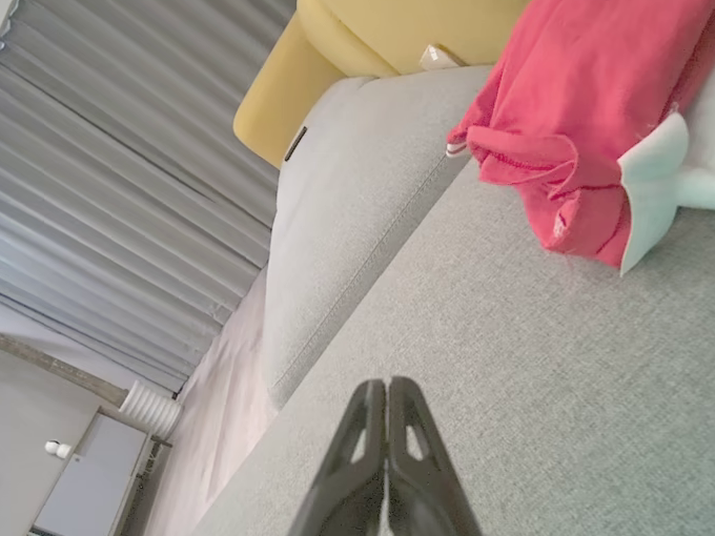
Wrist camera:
<question>Tell me how far it is between the surface at x=170, y=367 and the surface at x=125, y=415. Answer in cm. Answer in a sentence.</question>
<answer>I'd say 109.5 centimeters.</answer>
<question>Is the surface at x=385, y=355 farther from the camera than the surface at x=497, y=490, or is it the other way around? Tell me briefly.</question>
<answer>The surface at x=385, y=355.</answer>
<question>I'd like the distance from the camera to the surface at x=325, y=266. Answer in cm. Answer in a sentence.</question>
<answer>The depth is 73.1 centimeters.</answer>
<question>Between the surface at x=125, y=415 and the surface at x=170, y=367, how much farther out is the latter (cm)? Answer in a sentence.</question>
<answer>I'd say 108.7 centimeters.</answer>
<question>Would you say the surface at x=587, y=385 is behind the surface at x=121, y=240, depth-wise, from the camera's view?</question>
<answer>no</answer>
